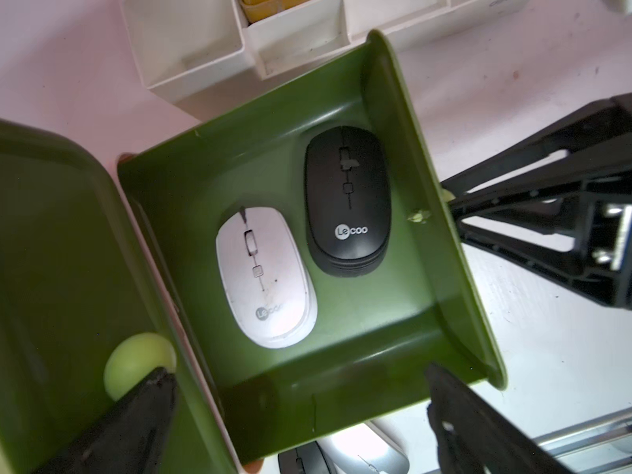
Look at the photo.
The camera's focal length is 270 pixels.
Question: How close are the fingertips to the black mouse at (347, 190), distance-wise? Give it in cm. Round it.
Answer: Looks like 11 cm.

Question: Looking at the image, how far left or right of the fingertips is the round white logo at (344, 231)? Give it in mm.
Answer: Maybe 32 mm to the right.

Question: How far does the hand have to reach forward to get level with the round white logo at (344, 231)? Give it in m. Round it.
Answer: Something like 0.09 m.

